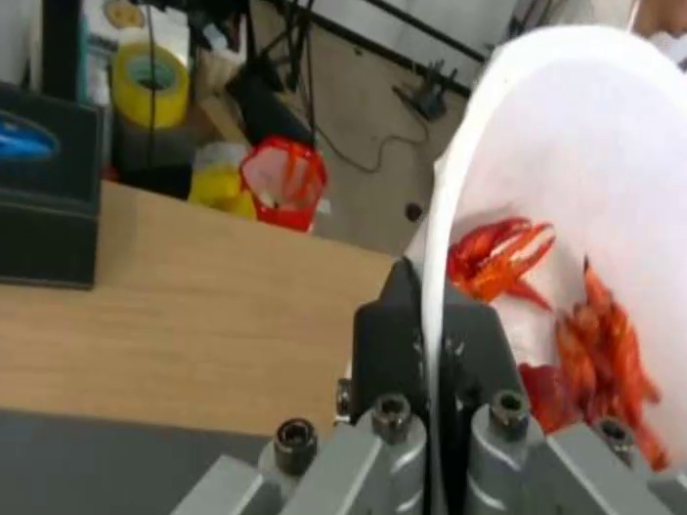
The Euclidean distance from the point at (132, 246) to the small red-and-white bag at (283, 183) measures one hundred fifteen centimetres.
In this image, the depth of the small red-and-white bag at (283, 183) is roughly one hundred seventy-one centimetres.
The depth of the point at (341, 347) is sixty-three centimetres.
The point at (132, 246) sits fifty-eight centimetres from the camera.
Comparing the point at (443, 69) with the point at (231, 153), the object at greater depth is the point at (443, 69).
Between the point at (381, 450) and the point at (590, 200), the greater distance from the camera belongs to the point at (590, 200).
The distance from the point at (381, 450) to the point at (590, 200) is seventeen centimetres.
